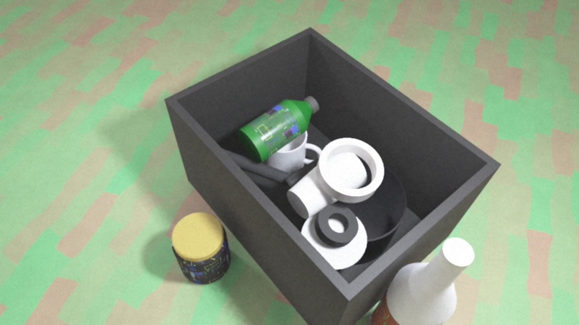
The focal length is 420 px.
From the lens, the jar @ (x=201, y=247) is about 62 centimeters away.
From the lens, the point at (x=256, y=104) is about 78 centimeters away.
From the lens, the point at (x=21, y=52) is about 102 centimeters away.
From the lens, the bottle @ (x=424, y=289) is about 46 centimeters away.
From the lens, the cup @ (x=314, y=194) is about 62 centimeters away.
